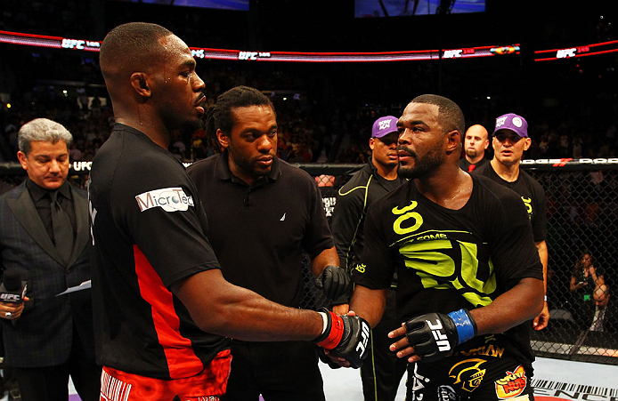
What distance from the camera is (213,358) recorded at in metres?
1.61

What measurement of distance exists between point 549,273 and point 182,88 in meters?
4.25

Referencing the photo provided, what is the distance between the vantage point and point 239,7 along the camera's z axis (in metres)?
19.0

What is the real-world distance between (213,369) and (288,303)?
0.65 m

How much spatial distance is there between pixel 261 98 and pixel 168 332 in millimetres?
1212

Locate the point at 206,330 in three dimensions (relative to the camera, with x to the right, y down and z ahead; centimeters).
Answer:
(-25, 32, 138)

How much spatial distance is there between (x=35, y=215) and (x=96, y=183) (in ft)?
4.63

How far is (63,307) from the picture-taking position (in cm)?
266

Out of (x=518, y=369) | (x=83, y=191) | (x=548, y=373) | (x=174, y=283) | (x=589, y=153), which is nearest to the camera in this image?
(x=174, y=283)

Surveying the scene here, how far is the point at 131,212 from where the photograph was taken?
1334 mm

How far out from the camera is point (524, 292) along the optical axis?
1900 mm

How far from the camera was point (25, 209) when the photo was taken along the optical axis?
8.54 ft

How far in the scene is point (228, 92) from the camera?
245 centimetres

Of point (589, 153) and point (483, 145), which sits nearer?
point (483, 145)

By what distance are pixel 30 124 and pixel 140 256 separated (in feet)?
4.96

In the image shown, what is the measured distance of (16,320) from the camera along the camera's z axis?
260 cm

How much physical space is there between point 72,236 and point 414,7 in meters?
18.4

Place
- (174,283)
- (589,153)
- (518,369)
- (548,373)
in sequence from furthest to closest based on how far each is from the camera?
1. (589,153)
2. (548,373)
3. (518,369)
4. (174,283)

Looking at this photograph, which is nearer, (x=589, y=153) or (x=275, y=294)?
(x=275, y=294)

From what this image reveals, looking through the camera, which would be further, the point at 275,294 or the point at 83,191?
the point at 83,191

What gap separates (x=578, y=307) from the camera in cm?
496

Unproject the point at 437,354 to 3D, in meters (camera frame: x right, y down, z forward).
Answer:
(0.40, 0.48, 1.78)

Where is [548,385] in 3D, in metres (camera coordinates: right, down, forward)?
(1.70, 1.31, 4.01)
